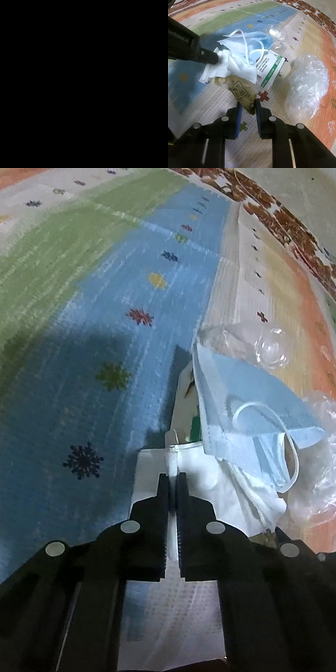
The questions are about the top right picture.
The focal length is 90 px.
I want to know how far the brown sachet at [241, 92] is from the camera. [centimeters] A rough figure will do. 11 cm
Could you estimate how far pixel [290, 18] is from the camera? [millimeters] 343 mm
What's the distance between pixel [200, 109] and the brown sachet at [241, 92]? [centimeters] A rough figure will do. 8 cm
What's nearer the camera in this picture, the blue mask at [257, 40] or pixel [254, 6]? the blue mask at [257, 40]
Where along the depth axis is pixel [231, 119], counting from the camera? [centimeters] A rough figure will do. 8 cm
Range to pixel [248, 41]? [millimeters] 126 mm
